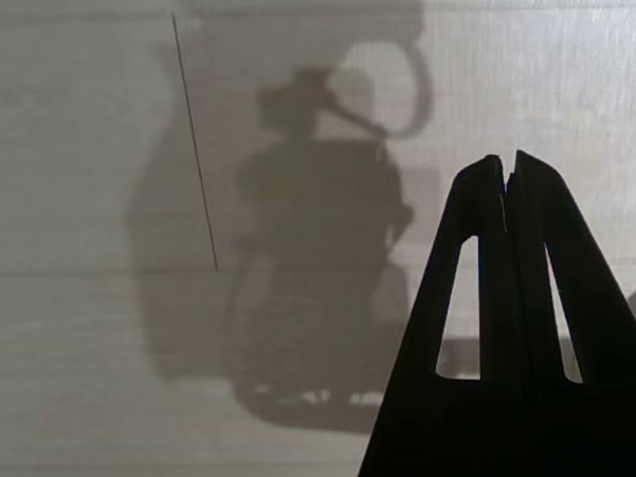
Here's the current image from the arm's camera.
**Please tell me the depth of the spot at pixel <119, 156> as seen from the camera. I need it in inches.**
21.1 inches.

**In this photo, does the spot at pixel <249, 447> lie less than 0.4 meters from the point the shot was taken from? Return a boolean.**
False

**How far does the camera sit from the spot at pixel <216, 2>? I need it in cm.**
47.2 centimeters.

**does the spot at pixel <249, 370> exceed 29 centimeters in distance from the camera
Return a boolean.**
True

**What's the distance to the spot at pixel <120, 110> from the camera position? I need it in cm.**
51.9 centimeters.

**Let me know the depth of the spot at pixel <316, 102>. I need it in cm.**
48.8 centimeters.

